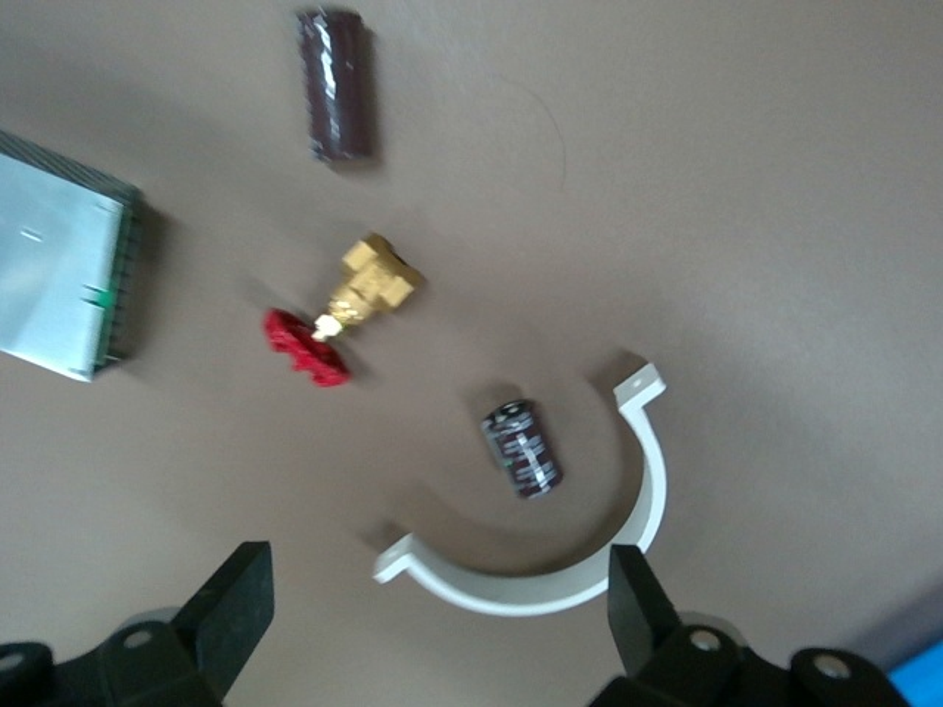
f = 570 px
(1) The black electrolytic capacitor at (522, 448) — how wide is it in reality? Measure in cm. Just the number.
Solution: 3
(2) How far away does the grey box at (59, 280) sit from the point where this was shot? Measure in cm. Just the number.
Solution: 27
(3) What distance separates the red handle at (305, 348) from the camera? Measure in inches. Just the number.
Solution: 11
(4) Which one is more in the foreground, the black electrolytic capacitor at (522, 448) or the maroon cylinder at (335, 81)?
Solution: maroon cylinder
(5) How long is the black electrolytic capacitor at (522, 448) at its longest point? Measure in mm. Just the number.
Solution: 52
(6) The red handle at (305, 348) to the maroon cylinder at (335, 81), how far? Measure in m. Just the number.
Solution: 0.12
